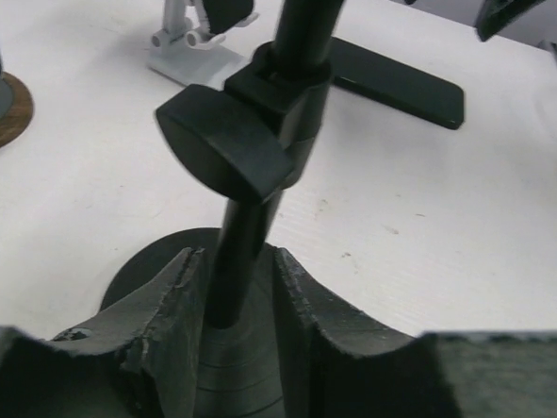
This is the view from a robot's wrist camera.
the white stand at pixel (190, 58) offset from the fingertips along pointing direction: 236 millimetres
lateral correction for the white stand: left
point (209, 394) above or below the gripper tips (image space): below
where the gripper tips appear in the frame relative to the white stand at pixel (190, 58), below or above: below
